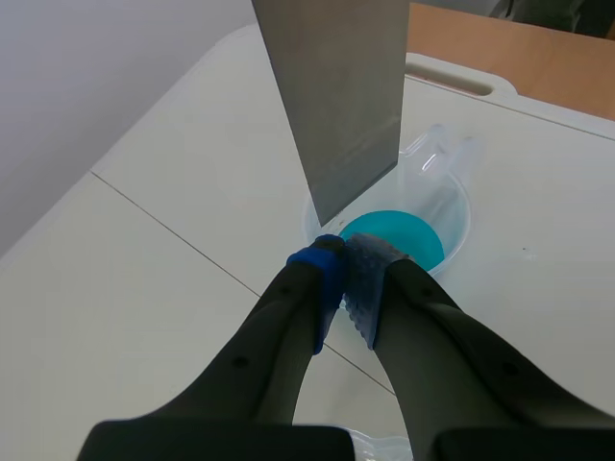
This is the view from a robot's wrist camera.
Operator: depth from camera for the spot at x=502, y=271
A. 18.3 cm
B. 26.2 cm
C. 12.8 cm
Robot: B. 26.2 cm
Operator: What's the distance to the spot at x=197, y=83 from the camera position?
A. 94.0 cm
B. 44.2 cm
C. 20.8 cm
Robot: B. 44.2 cm
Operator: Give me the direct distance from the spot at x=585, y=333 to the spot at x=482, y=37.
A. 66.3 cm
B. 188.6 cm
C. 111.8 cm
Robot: A. 66.3 cm
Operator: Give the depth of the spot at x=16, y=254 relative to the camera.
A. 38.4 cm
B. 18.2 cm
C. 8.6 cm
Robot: A. 38.4 cm
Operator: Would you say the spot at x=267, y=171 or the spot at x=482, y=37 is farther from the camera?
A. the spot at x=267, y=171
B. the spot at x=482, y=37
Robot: B. the spot at x=482, y=37
